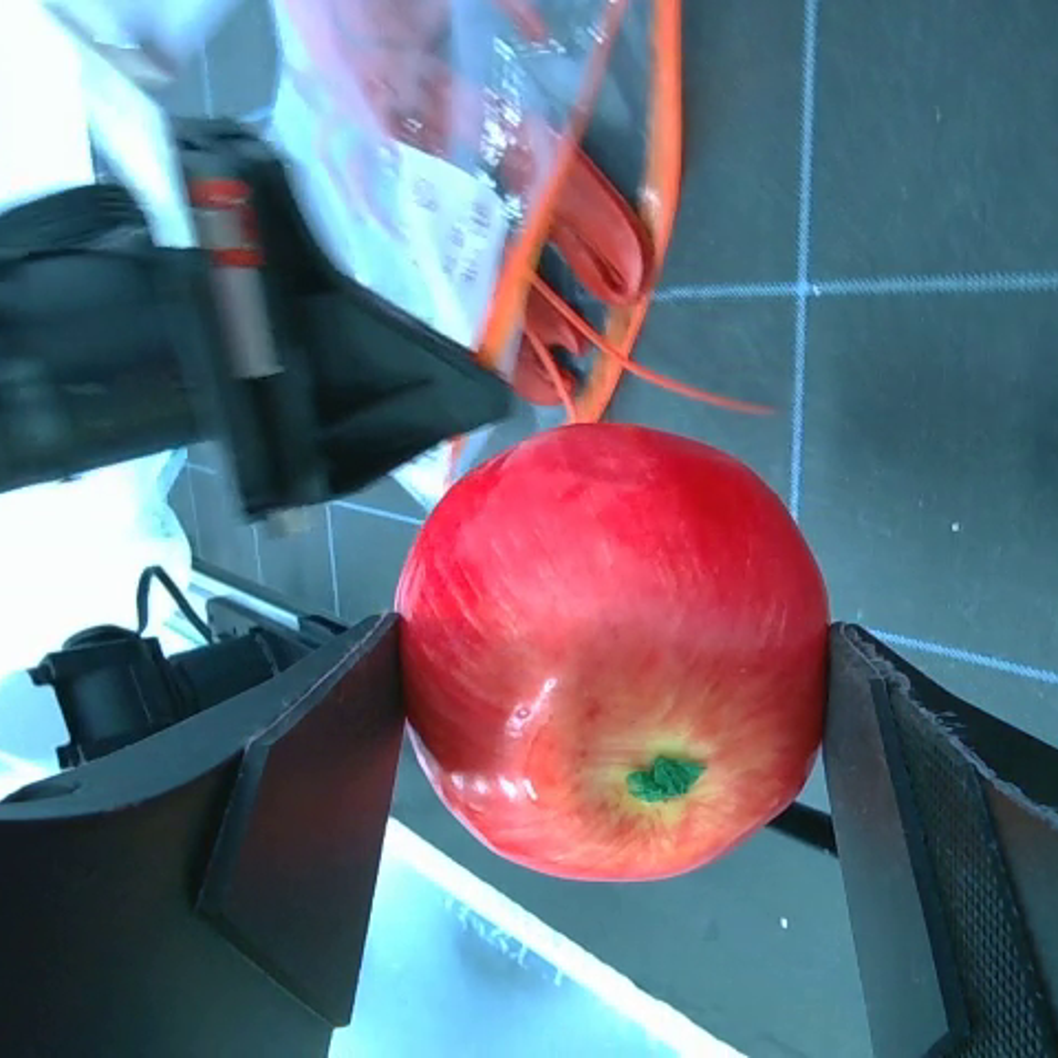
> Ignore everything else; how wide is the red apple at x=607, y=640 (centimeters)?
6.5 centimeters
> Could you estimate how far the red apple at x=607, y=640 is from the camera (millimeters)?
120 millimeters
